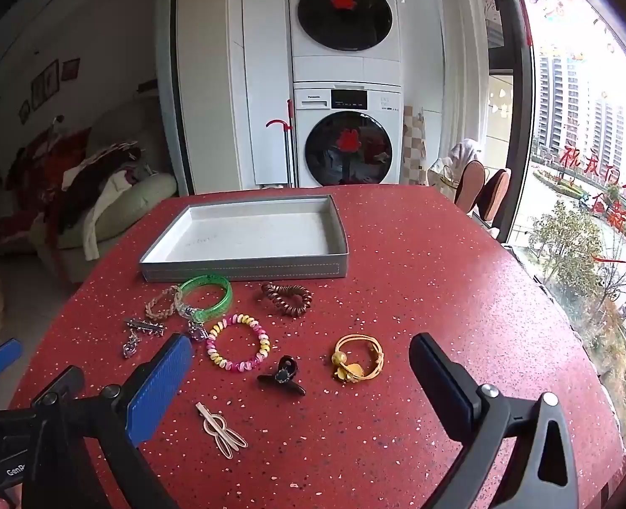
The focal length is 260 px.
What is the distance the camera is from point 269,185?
1.522 metres

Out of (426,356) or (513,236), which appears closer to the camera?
(426,356)

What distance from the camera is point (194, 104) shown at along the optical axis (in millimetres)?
957

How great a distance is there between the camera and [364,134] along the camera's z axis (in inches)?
50.98

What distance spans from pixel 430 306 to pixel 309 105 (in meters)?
1.278

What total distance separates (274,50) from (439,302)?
56.62 inches

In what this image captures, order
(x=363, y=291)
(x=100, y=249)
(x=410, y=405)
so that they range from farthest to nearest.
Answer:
1. (x=100, y=249)
2. (x=363, y=291)
3. (x=410, y=405)

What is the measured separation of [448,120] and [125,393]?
4.933 feet

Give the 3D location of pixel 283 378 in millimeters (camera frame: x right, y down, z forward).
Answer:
(-24, 102, 194)

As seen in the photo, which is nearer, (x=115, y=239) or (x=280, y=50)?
(x=115, y=239)

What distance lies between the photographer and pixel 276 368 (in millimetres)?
220

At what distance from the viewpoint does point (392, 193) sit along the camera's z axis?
60.0cm

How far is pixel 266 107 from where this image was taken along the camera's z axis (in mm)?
1250

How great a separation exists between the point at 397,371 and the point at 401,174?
1.467 metres

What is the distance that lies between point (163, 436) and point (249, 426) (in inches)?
3.07

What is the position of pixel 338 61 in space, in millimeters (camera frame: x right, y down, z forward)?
(149, -1012, 1074)

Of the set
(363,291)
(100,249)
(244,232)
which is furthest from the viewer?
(100,249)

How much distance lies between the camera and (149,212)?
56.1 cm

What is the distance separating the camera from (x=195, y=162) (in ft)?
3.682

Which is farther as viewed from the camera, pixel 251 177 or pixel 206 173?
pixel 251 177

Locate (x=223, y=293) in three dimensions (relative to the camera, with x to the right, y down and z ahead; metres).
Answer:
(-0.112, 0.049, 0.307)

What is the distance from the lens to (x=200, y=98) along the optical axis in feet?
3.093

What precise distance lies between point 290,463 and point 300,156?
1.415 metres
